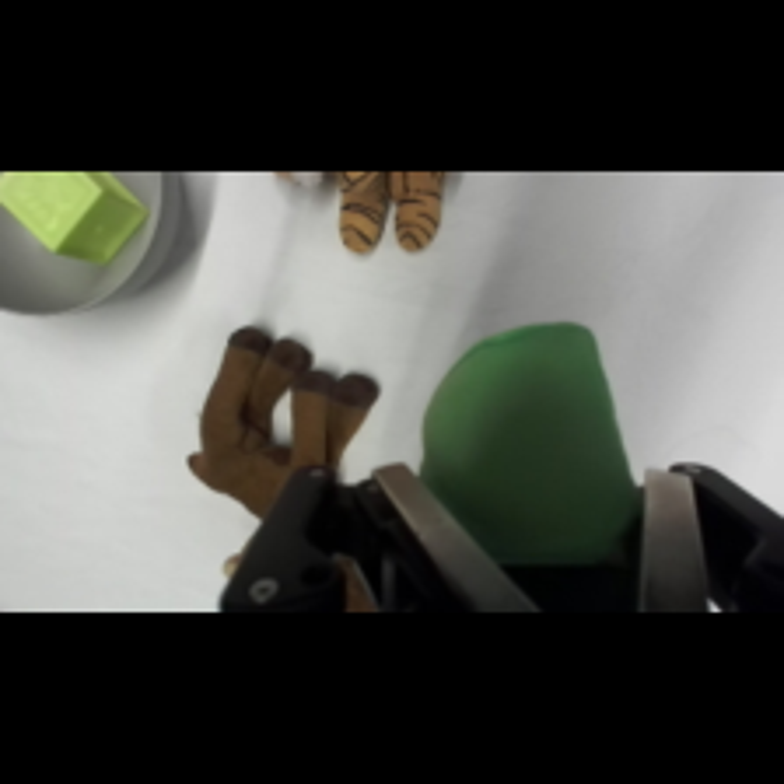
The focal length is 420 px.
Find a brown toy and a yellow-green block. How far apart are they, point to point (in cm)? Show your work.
Brown toy: pixel (239, 460), depth: about 29.3 cm
Yellow-green block: pixel (89, 215), depth: about 27.9 cm
Gap in the image plane: about 18.9 cm
Depth gap = 29.3 - 27.9 = 1.4 cm
Distance = sqrt(gap in the image plane^2 + depth gap^2) = sqrt(18.9^2 + 1.4^2) = 19.0 cm
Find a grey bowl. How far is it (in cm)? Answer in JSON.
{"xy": [33, 281], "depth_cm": 31.8}
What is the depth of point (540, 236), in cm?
31.4
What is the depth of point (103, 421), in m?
0.348
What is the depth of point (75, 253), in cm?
29.4
